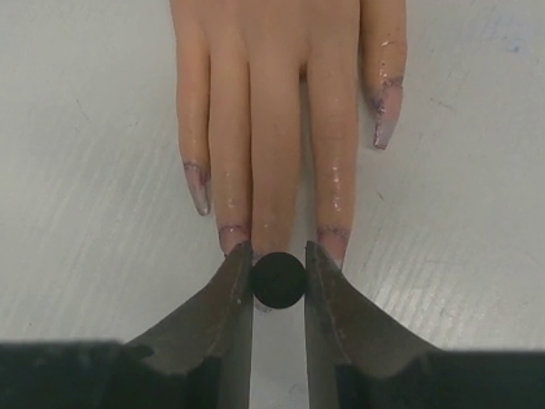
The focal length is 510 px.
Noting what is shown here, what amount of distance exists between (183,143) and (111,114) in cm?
3.5

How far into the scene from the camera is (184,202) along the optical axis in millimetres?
197

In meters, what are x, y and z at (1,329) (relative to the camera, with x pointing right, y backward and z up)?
(-0.104, -0.196, -0.048)

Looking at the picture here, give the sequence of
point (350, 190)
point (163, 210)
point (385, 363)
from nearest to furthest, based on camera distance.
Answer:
point (385, 363)
point (350, 190)
point (163, 210)

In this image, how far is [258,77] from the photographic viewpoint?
17.5 centimetres

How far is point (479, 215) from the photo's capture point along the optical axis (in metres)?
0.189

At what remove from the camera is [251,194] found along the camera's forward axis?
18.4cm

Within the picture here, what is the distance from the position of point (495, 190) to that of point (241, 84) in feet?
0.339

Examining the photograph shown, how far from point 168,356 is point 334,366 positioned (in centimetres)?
2.4

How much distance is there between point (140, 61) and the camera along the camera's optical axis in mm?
203

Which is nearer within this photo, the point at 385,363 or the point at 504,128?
the point at 385,363

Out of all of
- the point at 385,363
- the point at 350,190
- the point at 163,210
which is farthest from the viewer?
the point at 163,210

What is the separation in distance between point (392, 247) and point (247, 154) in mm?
65

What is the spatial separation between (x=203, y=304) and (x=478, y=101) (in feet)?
0.480

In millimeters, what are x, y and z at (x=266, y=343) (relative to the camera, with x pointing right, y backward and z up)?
(-2, -190, -52)

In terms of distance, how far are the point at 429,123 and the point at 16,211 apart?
0.543ft

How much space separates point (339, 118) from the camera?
17.3 centimetres

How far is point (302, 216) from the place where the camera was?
190 mm

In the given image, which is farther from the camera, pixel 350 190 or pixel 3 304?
pixel 3 304

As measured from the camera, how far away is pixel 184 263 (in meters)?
0.194

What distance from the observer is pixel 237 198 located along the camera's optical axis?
182 millimetres

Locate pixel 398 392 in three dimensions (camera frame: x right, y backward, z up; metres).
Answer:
(0.010, -0.038, -0.014)

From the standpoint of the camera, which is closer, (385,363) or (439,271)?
(385,363)
